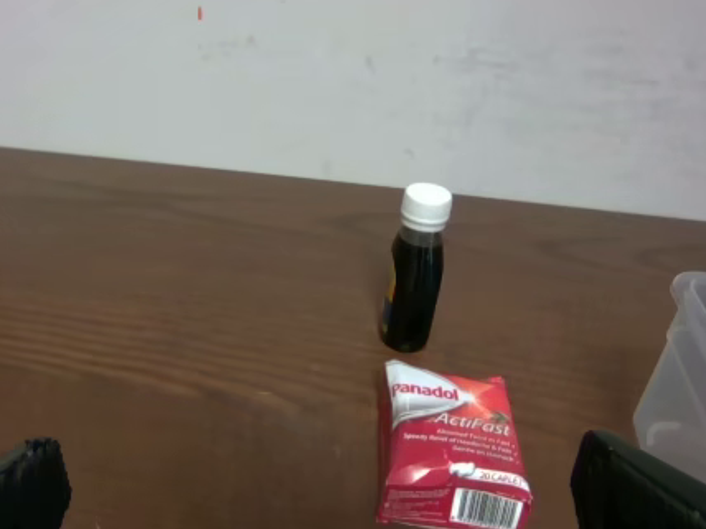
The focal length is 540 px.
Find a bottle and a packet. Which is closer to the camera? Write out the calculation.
Bottle: pixel (411, 297), depth ≈ 34.6 cm
Packet: pixel (456, 488), depth ≈ 24.9 cm
Depths: 24.9 < 34.6
Closer: packet
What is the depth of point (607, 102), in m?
0.509
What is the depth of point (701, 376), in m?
0.243
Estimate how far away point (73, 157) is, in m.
0.642
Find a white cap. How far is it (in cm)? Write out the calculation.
Pixel: (426, 198)
Endpoints: (401, 207), (449, 207)
Apparent size = 449 − 401 = 48 px
Actual size ≈ 2.8 cm
Depth = focal length × actual size / apparent size = 540 × 2.8 / 48 = 31.5 cm
